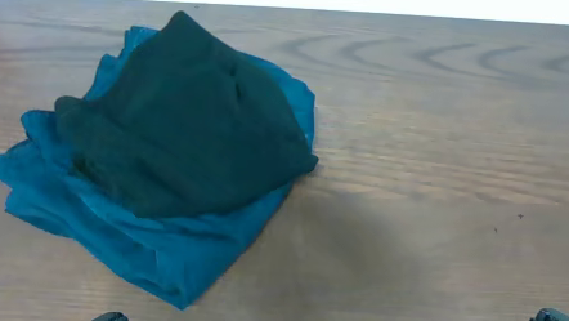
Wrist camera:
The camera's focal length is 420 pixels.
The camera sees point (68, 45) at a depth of 25 inches.
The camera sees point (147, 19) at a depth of 26 inches.
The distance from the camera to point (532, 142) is 20 inches.
